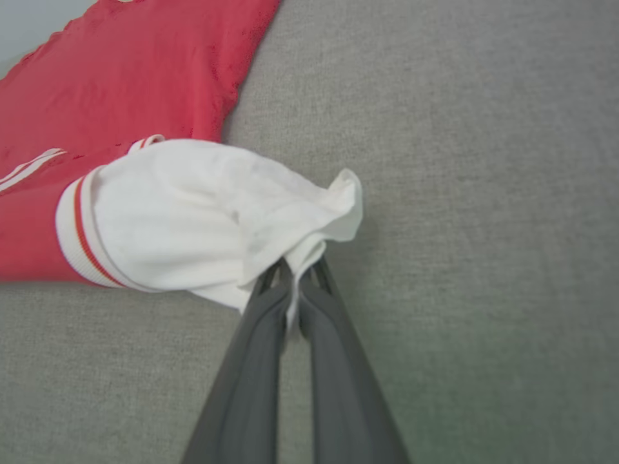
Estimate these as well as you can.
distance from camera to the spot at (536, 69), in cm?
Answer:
Its depth is about 15.2 cm.
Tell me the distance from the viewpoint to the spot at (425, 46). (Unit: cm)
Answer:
17.3 cm, roughly.
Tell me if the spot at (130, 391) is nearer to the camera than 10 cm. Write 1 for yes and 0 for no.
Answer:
0
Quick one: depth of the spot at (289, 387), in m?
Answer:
About 0.113 m from the camera.
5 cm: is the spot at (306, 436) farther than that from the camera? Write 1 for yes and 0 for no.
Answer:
1
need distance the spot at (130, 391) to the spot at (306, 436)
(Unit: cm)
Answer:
7.8 cm
